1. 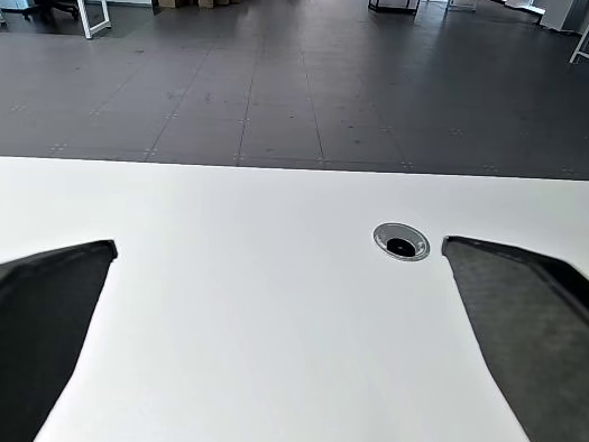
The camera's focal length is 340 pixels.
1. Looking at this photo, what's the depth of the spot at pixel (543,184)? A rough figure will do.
491 millimetres.
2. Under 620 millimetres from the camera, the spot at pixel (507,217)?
Yes.
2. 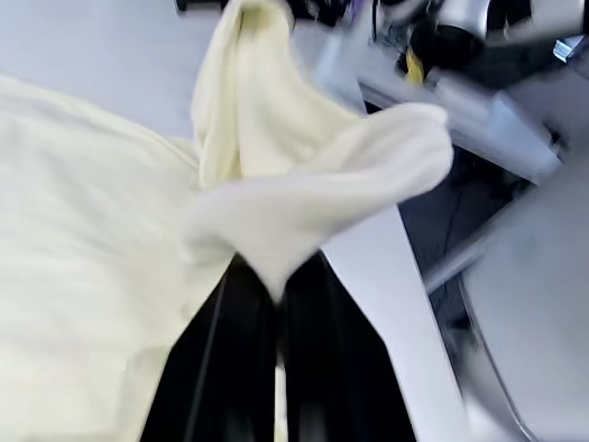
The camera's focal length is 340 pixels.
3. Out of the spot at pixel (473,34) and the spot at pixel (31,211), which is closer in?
The spot at pixel (31,211).
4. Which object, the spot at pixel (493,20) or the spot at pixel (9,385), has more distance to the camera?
The spot at pixel (493,20).
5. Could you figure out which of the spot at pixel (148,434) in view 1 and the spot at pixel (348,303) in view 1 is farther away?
The spot at pixel (348,303) in view 1.
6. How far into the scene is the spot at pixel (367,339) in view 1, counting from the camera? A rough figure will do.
276 millimetres.
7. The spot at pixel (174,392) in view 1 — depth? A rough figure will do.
235 millimetres.
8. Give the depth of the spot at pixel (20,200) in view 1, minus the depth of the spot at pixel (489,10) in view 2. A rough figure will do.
73 millimetres.
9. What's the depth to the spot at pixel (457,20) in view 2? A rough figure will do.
326 millimetres.
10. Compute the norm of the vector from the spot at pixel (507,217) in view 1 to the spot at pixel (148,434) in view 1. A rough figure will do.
444 millimetres.
